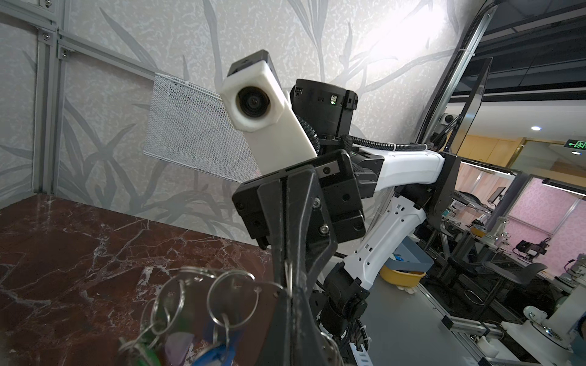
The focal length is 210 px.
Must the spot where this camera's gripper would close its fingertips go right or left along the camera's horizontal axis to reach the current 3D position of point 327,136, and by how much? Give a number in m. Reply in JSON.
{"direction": "right", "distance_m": 0.040}

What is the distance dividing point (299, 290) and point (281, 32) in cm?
64.4

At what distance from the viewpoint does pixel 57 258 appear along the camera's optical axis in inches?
15.65

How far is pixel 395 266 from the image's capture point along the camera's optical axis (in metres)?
0.722

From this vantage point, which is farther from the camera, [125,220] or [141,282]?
[125,220]

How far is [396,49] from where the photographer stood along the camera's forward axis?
2.075 ft

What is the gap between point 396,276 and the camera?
28.89 inches

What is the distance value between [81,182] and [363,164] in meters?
0.773

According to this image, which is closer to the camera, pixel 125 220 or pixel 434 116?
pixel 125 220

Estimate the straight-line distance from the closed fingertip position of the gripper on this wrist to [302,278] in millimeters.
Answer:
12

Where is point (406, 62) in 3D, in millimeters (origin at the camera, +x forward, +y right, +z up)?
(649, 360, 354)

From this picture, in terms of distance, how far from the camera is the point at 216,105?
1.865ft

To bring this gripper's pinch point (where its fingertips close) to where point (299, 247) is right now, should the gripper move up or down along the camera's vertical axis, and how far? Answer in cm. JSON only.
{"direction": "up", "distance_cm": 1.8}

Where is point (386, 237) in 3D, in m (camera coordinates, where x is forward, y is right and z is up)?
(0.424, 0.195, -0.107)

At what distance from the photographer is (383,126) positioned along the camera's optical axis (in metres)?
0.700

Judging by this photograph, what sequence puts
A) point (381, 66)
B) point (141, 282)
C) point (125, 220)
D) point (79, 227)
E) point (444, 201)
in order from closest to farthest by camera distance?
point (444, 201) < point (141, 282) < point (79, 227) < point (125, 220) < point (381, 66)

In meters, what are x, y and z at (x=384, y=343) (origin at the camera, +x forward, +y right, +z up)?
(0.510, 0.229, -0.375)

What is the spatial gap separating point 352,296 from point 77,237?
0.608 m

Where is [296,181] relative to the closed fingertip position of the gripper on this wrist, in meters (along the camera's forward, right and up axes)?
(0.053, 0.004, 0.051)

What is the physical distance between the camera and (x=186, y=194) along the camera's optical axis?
657 mm

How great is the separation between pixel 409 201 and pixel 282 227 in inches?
15.13

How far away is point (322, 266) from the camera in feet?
0.456

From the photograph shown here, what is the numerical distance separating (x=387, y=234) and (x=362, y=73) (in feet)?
1.528

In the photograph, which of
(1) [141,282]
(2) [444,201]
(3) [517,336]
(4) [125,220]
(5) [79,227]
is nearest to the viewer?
(2) [444,201]

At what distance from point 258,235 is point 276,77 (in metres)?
0.125

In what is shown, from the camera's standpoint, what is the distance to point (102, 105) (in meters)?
0.548
